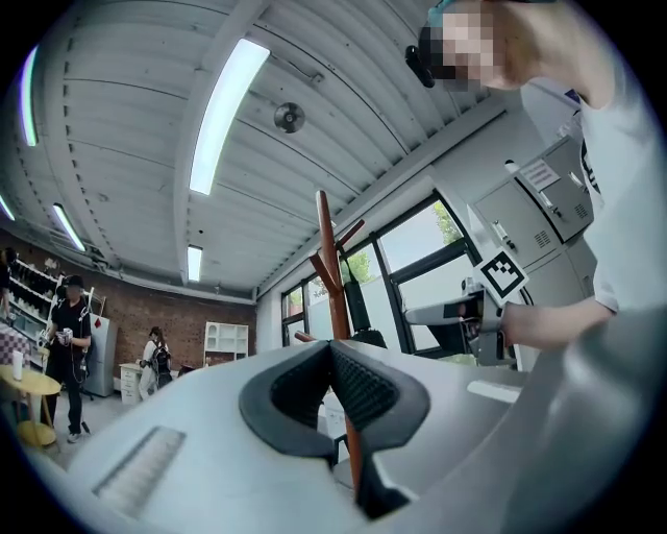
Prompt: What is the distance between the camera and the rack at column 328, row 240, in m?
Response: 0.35

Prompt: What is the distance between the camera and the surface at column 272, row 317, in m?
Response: 3.38

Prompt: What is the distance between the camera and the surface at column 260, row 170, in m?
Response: 1.43

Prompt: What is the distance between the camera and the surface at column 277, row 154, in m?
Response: 1.32

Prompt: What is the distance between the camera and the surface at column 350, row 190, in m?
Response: 1.86

